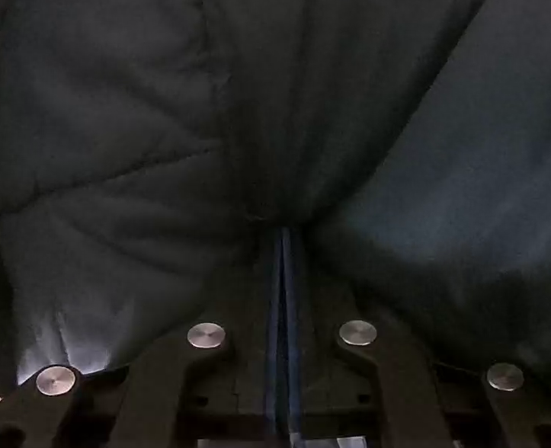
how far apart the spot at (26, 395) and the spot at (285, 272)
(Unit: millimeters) roughly 60 millimeters
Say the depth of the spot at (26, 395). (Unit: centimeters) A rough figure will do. Roughly 7 centimeters.
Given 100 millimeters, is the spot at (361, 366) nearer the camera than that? yes
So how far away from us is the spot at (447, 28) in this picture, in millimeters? 82 millimeters, roughly.
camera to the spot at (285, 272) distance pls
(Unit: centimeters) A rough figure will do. The camera is 10 centimeters from the spot at (285, 272).
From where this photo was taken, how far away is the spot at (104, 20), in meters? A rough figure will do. Its depth is about 0.09 meters.
